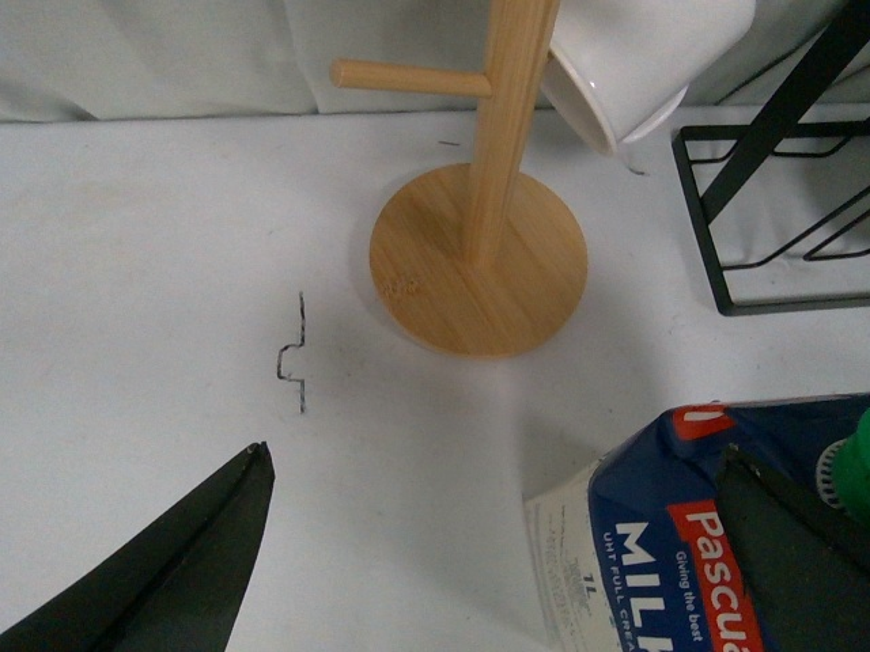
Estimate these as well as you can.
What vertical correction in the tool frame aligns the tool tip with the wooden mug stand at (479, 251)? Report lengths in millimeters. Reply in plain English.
The gripper's vertical error to the wooden mug stand at (479, 251), expressed in its own frame, is 38 mm down.
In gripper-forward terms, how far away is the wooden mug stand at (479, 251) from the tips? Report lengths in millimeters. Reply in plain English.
Only counting the approach direction, the wooden mug stand at (479, 251) is forward of the fingertip plane by 196 mm.
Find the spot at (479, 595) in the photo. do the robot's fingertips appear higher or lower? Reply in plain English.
In the photo, the robot's fingertips appear higher than the spot at (479, 595).
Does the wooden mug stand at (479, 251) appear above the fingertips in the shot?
Yes.
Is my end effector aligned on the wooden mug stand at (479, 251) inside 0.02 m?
no
